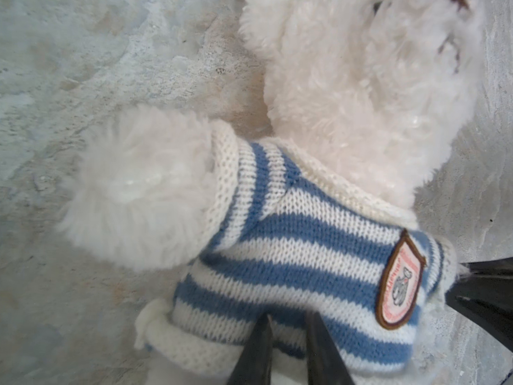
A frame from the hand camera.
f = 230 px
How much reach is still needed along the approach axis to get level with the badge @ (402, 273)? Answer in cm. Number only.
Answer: 1.5
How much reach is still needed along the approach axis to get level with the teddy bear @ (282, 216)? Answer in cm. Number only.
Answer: 1.5
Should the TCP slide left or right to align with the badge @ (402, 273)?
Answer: right
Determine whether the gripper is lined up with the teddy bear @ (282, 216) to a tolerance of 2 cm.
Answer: No.
